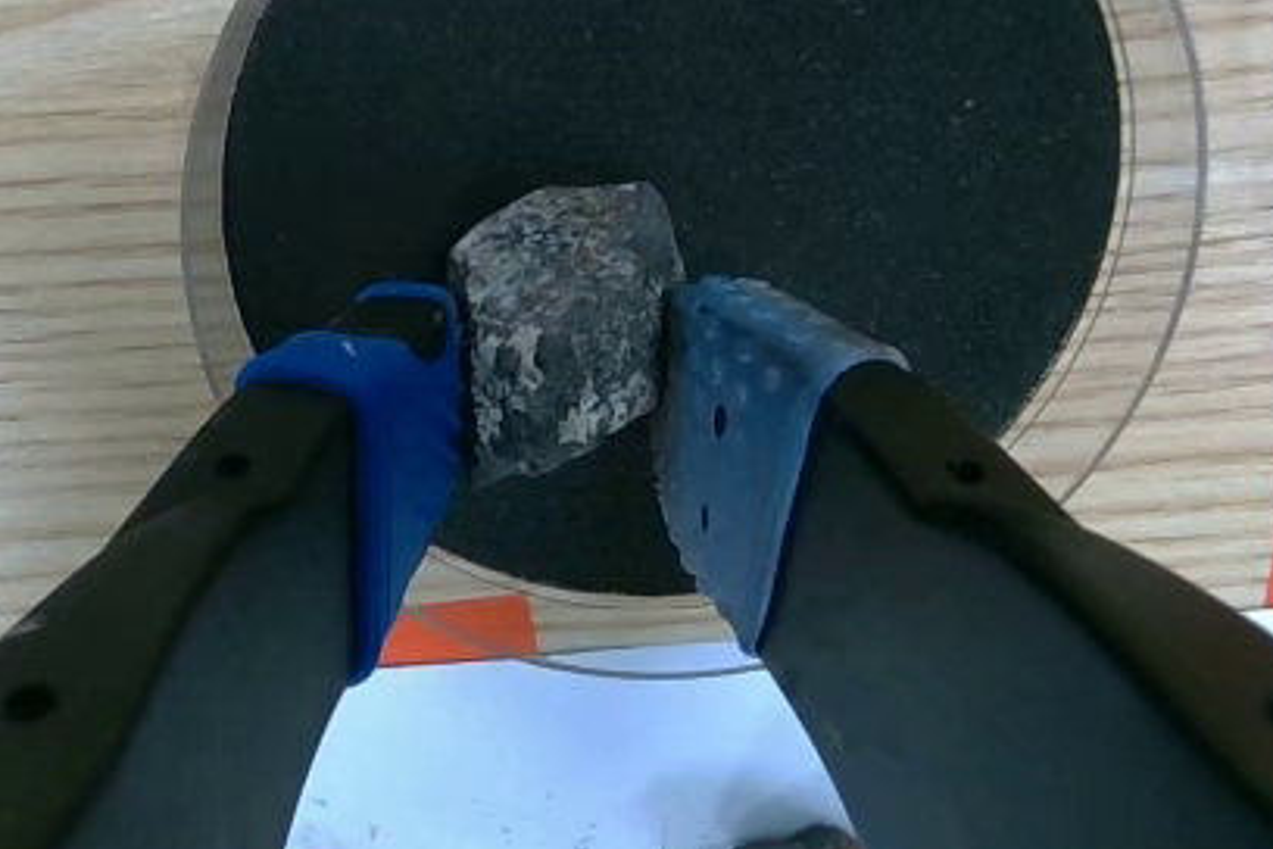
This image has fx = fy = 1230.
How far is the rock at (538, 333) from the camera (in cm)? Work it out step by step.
Real span: about 2.2 cm
Edge pixels: (470, 341), (662, 320)
Apparent span = sqrt((662 - 470)^2 + (341 - 320)^2) = 193 px
Distance = focal length * real span / apparent span = 1230 * 2.2 / 193 = 14.0 cm
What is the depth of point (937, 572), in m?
0.097
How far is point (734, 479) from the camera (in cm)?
12.7
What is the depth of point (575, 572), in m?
0.133
